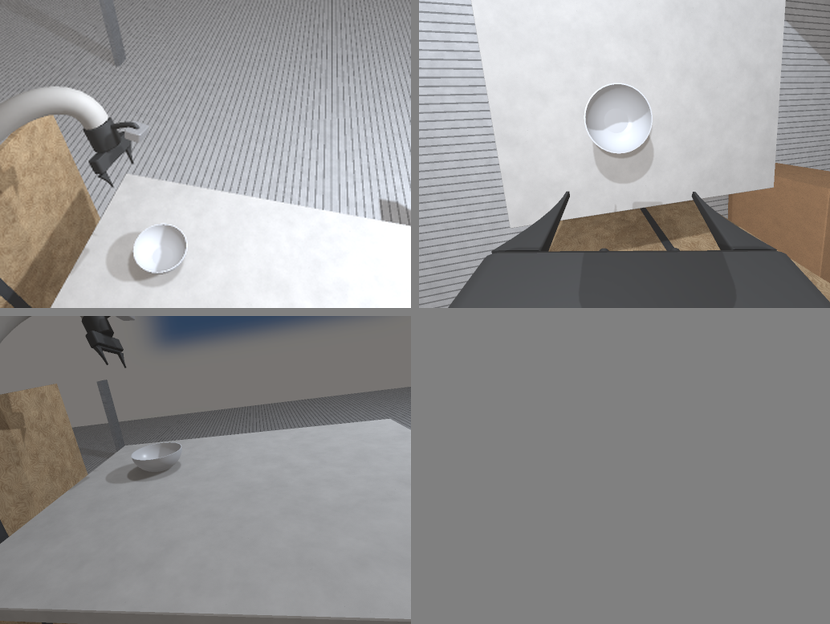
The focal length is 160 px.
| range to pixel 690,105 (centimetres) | 49.1 |
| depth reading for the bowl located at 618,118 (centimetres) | 45.0 |
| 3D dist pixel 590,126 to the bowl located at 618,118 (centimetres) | 8.6 |
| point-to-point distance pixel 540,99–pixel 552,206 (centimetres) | 28.3 |
